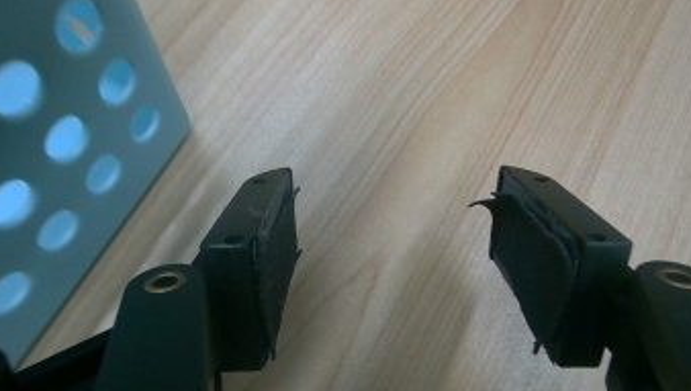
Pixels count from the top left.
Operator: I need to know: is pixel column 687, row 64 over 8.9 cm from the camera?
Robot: Yes
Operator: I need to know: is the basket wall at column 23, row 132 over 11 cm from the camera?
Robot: No
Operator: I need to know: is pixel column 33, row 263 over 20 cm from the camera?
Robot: No
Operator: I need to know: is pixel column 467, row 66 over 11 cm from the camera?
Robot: Yes
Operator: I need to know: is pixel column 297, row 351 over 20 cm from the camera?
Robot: No
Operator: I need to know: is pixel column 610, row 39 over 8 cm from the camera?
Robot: Yes
